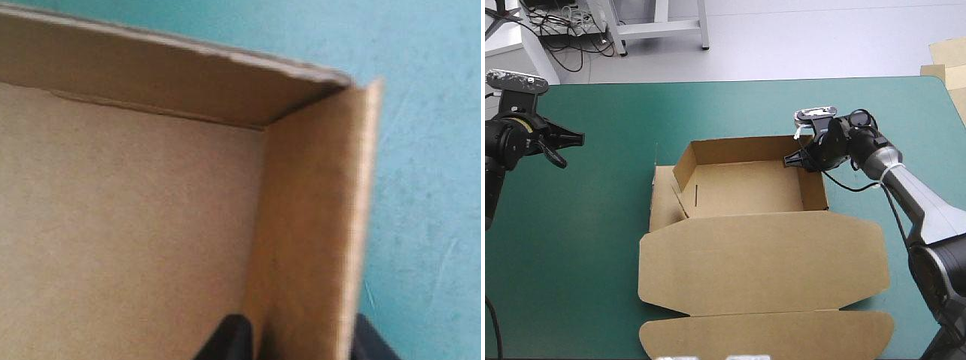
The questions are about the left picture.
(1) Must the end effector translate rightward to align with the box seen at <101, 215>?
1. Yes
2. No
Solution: 2
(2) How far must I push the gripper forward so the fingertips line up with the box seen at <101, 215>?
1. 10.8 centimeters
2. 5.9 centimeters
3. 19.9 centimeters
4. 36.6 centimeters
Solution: 2
